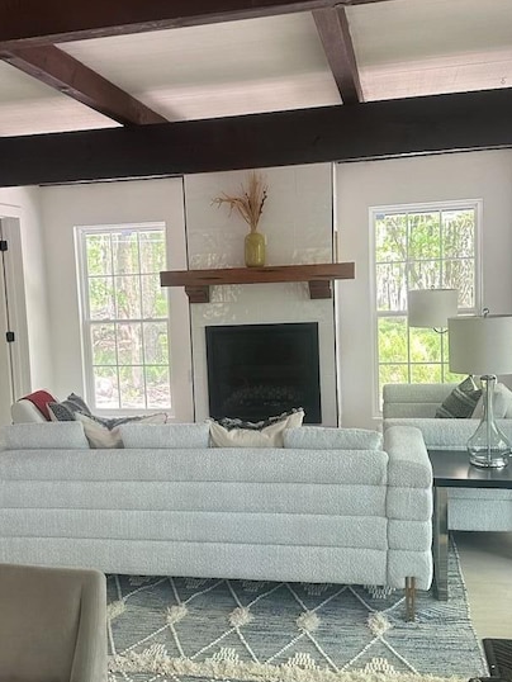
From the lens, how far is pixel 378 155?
4.40 meters

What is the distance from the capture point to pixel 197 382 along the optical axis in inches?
265

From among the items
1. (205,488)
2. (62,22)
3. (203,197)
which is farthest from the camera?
(203,197)

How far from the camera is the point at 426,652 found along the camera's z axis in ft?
10.1

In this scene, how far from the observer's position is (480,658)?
119 inches

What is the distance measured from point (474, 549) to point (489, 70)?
8.68 ft

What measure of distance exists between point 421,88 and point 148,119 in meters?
1.65

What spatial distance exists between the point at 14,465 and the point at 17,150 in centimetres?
208

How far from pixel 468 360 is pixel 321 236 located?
2849 mm

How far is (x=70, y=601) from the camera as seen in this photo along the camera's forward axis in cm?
162

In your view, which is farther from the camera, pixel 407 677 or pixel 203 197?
pixel 203 197

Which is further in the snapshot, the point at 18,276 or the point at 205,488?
the point at 18,276

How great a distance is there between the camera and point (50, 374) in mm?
7447

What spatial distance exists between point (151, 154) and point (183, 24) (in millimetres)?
2407

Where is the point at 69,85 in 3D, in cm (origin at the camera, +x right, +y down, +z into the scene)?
(-85, -116, 338)

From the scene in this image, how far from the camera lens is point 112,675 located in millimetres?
2944

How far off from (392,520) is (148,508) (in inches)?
44.3

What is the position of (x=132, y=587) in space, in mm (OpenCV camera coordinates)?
(-639, 1274, 3819)

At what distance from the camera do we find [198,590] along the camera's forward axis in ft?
12.3

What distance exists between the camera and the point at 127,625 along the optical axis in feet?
11.1

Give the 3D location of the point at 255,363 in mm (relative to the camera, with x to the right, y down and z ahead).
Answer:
(-11, 198, 6666)

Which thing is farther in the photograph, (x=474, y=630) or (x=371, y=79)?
(x=371, y=79)

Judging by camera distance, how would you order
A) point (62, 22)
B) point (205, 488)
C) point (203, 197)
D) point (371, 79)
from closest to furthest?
1. point (62, 22)
2. point (205, 488)
3. point (371, 79)
4. point (203, 197)
